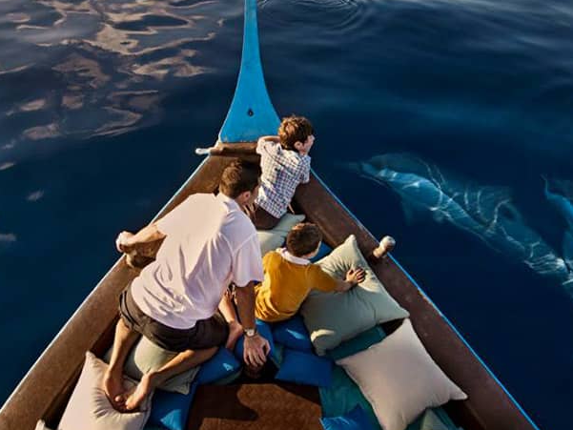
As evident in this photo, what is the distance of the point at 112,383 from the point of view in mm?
4772

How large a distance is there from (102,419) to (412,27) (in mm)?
14237

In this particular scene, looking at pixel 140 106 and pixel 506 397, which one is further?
pixel 140 106

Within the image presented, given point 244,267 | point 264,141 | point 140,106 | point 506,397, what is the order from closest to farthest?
point 244,267, point 506,397, point 264,141, point 140,106

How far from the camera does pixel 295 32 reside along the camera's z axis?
14368mm

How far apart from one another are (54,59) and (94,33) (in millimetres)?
1828

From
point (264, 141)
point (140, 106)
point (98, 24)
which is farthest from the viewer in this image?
point (98, 24)

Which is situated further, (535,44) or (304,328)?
(535,44)

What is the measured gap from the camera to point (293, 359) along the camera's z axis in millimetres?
5320

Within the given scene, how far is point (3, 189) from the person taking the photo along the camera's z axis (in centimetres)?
902

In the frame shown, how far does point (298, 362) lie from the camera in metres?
5.30

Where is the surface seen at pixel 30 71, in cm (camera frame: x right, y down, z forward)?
(-689, -387, 1199)

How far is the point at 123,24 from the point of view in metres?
14.3

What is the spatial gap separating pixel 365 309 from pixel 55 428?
3.56 metres

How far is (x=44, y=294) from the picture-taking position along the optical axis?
7.56 meters

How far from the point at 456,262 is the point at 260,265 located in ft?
17.1

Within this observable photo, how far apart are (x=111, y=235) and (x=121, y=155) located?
2.23m

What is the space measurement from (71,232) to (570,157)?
10482mm

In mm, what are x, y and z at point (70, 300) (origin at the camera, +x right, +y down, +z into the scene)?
(-3548, 1396, 7528)

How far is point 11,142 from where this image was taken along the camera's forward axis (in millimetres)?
9982

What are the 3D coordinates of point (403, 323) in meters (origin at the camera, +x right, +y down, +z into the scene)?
(1.29, 1.22, 5.69)

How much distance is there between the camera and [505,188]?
10.2 metres

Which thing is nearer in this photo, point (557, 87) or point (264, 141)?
point (264, 141)
